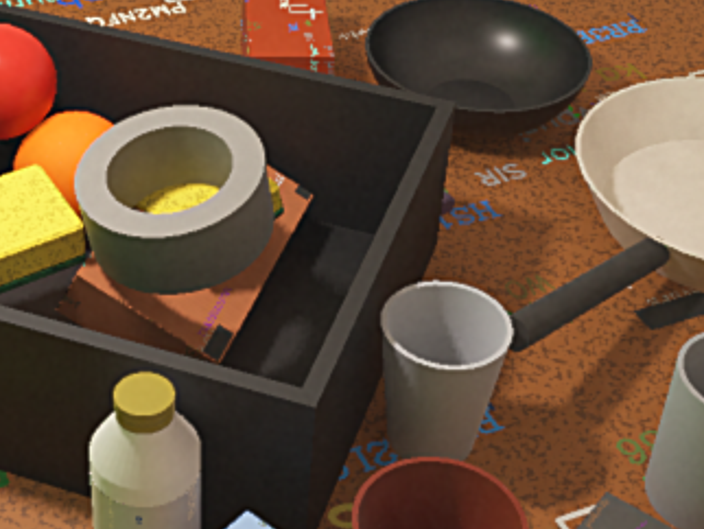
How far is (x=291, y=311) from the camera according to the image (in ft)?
3.160

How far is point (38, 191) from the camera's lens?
871 mm

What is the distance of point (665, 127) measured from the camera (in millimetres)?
1145

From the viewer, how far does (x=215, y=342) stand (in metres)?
0.879

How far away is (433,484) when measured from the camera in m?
0.775

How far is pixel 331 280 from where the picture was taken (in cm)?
99.0

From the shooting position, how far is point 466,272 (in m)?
1.013

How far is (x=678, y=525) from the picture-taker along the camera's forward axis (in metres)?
0.847

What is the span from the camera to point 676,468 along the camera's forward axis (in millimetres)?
829
